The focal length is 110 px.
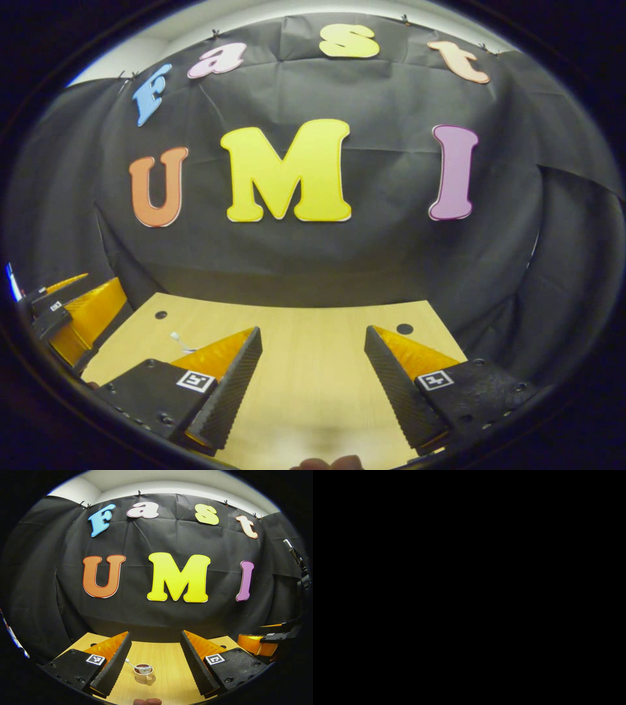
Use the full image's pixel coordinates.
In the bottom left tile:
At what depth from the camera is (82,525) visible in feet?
1.761

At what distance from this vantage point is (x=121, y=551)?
587mm

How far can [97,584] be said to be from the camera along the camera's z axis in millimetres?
574

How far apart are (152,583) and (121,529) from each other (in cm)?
47.7

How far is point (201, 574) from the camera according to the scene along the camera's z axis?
1.796 feet

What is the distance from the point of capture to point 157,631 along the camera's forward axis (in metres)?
0.568

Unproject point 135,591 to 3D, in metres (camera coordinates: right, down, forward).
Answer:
(-0.117, 0.024, 0.583)

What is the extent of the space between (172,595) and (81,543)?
756mm

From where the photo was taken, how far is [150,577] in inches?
22.96

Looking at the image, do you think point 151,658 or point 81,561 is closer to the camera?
point 151,658

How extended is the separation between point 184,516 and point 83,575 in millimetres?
822

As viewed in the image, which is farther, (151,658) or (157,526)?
(157,526)

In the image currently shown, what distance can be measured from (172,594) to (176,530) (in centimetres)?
45.0

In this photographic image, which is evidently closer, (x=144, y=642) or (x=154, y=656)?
(x=154, y=656)

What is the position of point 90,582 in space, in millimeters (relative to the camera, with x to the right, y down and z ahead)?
(-413, -33, 567)

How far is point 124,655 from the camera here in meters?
0.100

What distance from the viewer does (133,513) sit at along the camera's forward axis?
1.852ft
